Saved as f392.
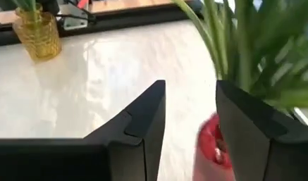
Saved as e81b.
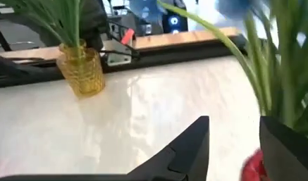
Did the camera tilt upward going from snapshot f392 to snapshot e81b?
Yes
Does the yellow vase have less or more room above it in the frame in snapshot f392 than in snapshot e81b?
Less
